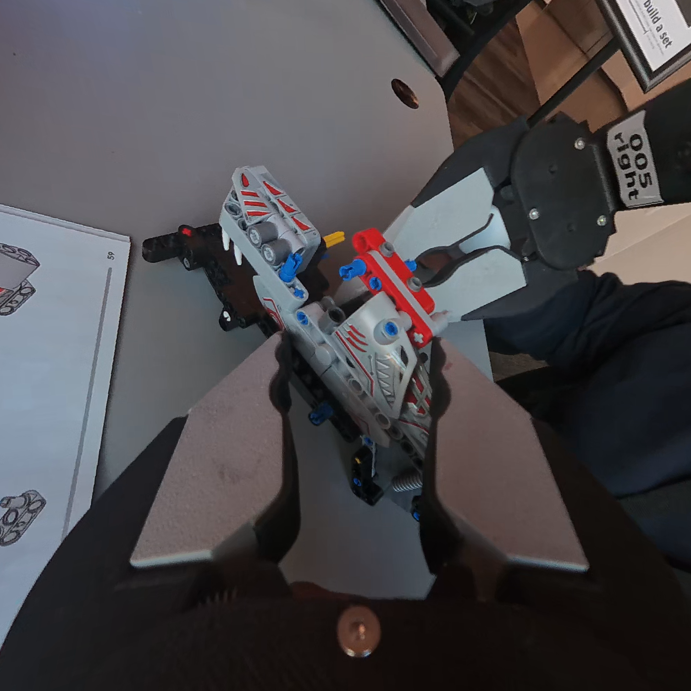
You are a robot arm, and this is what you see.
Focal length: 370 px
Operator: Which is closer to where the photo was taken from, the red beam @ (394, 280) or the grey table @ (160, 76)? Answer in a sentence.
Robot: In this photo, of the red beam @ (394, 280) and the grey table @ (160, 76), the one closer to the camera is the red beam.
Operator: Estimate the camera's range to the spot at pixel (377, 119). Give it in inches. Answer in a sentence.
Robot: The camera sees the spot at pixel (377, 119) at a depth of 13.7 inches.
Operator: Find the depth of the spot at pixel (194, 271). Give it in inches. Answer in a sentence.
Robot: Looking through the camera, the spot at pixel (194, 271) is about 7.7 inches away.
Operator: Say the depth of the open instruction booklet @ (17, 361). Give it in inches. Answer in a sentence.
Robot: The distance between the lens and the open instruction booklet @ (17, 361) is 5.6 inches.
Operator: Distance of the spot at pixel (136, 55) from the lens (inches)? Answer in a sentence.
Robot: In this image, the depth of the spot at pixel (136, 55) is roughly 9.1 inches.
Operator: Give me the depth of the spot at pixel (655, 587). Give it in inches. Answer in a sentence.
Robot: Along the camera's viewing axis, the spot at pixel (655, 587) is 2.1 inches out.
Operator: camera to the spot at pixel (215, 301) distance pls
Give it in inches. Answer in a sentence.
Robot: The camera is separated from the spot at pixel (215, 301) by 7.7 inches.
